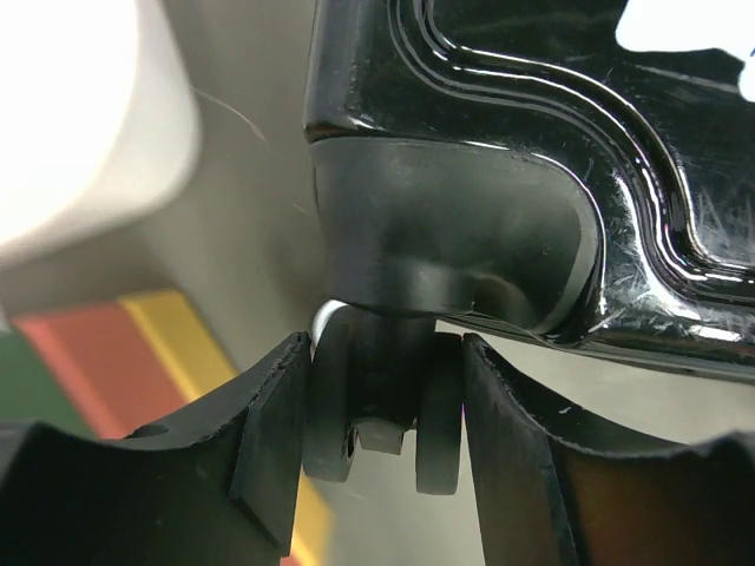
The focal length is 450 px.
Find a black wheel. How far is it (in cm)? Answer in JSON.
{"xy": [439, 418], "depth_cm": 12.9}
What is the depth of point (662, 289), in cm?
11.5
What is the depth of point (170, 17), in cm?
32.2
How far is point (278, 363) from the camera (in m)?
0.111
